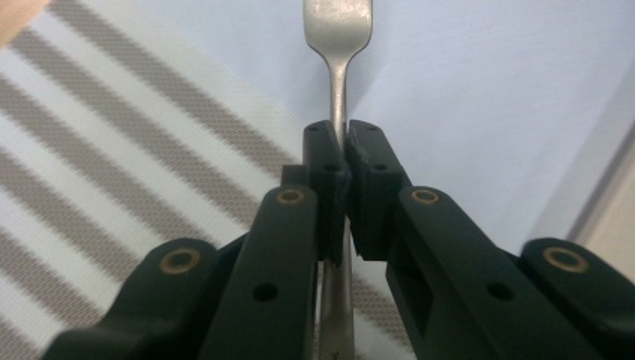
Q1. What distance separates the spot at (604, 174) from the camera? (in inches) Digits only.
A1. 5.4

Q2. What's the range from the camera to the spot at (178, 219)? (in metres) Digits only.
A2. 0.128

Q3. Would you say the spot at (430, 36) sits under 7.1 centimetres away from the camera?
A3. No

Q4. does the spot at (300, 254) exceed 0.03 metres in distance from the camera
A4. Yes

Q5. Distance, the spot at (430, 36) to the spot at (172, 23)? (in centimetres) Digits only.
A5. 11.8

